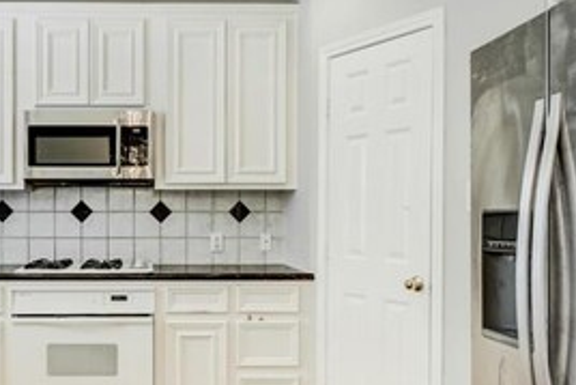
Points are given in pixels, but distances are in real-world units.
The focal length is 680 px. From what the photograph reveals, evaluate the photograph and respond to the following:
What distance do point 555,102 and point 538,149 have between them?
0.11 meters

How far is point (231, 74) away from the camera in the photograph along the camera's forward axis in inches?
153

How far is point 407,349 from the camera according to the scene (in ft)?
10.2

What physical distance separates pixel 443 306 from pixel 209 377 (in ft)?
4.37

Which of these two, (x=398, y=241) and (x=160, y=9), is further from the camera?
(x=160, y=9)

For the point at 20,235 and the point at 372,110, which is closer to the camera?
the point at 372,110

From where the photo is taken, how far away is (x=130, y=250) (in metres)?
4.07

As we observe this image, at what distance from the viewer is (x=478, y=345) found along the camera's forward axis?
2.15 m

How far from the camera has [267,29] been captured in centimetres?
394

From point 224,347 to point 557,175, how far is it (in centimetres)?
228

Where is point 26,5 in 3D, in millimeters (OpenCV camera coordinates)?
(-1477, -1062, 3662)

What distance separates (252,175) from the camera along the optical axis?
154 inches

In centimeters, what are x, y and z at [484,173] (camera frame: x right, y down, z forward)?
(54, -5, 212)

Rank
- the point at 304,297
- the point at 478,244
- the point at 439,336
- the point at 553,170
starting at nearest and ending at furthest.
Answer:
the point at 553,170 → the point at 478,244 → the point at 439,336 → the point at 304,297

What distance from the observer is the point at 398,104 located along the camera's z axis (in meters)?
3.19

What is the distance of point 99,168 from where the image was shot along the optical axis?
12.1ft

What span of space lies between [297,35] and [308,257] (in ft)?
4.11

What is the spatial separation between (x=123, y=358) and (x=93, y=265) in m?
0.59

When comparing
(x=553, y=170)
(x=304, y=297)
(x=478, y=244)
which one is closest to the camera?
(x=553, y=170)

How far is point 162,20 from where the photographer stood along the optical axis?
12.6ft

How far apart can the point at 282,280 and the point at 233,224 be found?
0.69 m

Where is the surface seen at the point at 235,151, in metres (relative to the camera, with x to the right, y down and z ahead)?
(-0.32, -0.23, 3.89)
